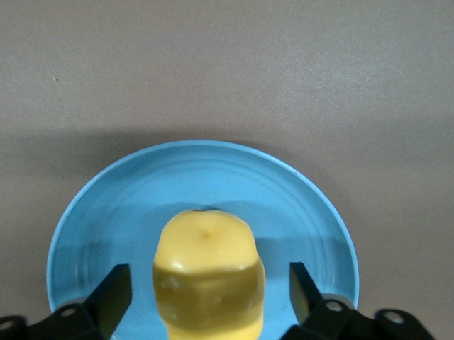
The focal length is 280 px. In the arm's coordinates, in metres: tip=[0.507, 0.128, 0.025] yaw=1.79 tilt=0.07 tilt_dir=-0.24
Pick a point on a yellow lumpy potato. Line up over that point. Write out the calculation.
Yellow lumpy potato: pixel (208, 272)
Spot straight below the gripper: (210, 270)
Offset right in the image ≈ 0.000 m
Offset up in the image ≈ 0.009 m
Image right, in the arm's axes = (cos(yaw), sin(yaw)) = (cos(1.79), sin(1.79)) = (-0.217, 0.976)
Image up, in the arm's axes = (-sin(yaw), cos(yaw)) = (-0.976, -0.217)
Move = offset right × image right + offset up × image up = 0.000 × (-0.217, 0.976) + 0.009 × (-0.976, -0.217) = (-0.009, -0.002) m
Target = tip + move = (0.507, 0.128) + (-0.009, -0.002) = (0.498, 0.126) m
Distance to move = √((-0.009)² + (-0.002)²) = 0.009 m
Lined up before the move (within 0.02 m)? 0.009 < 0.02, so yes
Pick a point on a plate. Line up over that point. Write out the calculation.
Plate: pixel (111, 226)
Spot straight below the gripper: (210, 270)
Offset right in the image ≈ -0.066 m
Offset up in the image ≈ 0.022 m
Image right, in the arm's axes = (cos(yaw), sin(yaw)) = (cos(1.79), sin(1.79)) = (-0.217, 0.976)
Image up, in the arm's axes = (-sin(yaw), cos(yaw)) = (-0.976, -0.217)
Move = offset right × image right + offset up × image up = -0.066 × (-0.217, 0.976) + 0.022 × (-0.976, -0.217) = (-0.007, -0.069) m
Target = tip + move = (0.507, 0.128) + (-0.007, -0.069) = (0.500, 0.059) m
Distance to move = √((-0.007)² + (-0.069)²) = 0.069 m
Lined up before the move (within 0.02 m)? 0.069 ≥ 0.02, so no
